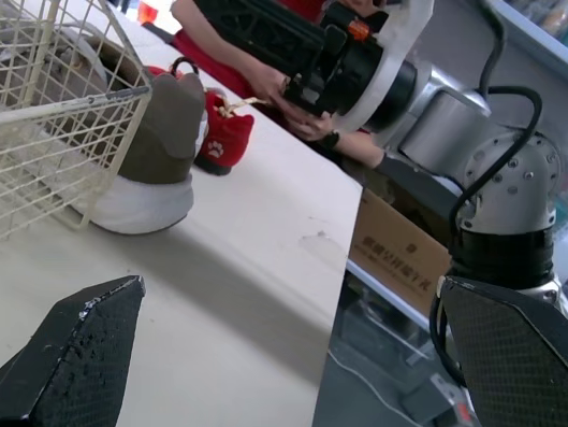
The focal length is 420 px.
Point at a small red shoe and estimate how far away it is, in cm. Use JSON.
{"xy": [226, 142], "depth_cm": 40.4}
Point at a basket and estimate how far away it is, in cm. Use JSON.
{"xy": [30, 91], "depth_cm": 24.4}
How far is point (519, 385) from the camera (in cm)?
7.2
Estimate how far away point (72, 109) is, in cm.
17.7
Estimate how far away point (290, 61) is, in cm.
21.9
